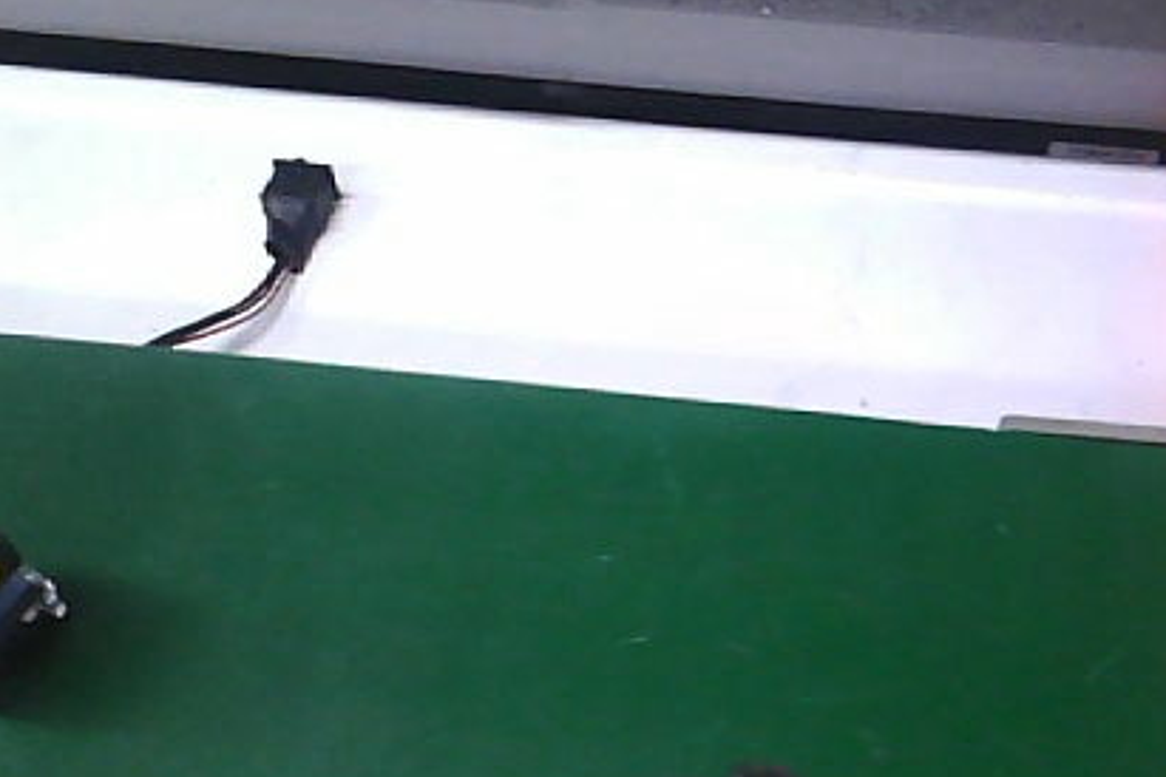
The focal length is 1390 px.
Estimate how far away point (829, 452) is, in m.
0.340
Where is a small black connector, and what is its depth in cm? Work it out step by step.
Position in the image: (302, 197)
Edges: (274, 260), (313, 162)
Span in pixels = √((313 − 274)² + (260 − 162)²) = 105 px
Physical span ≈ 3.7 cm
Distance from the camera = focal length × physical span / span in pixels = 1390 × 3.7 / 105 = 49.0 cm
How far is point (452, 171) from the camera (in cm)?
49.4
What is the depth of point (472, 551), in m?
0.327
